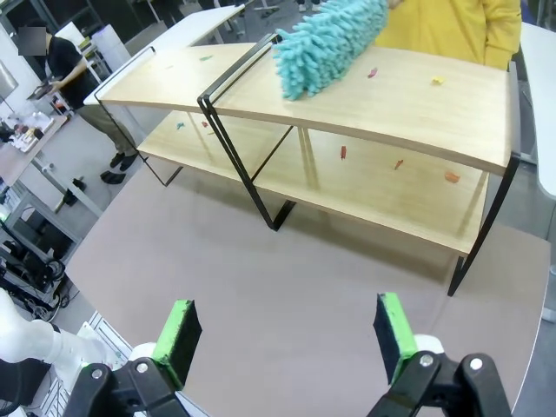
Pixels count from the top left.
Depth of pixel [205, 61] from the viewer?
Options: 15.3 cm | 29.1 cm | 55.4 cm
55.4 cm
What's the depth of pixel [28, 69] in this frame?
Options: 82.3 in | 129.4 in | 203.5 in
129.4 in
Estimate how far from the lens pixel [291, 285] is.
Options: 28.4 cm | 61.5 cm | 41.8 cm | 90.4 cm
61.5 cm
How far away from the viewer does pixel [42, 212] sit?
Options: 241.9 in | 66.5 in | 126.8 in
66.5 in
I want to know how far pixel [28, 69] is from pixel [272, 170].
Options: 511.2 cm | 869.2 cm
511.2 cm
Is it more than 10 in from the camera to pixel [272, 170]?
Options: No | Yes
Yes
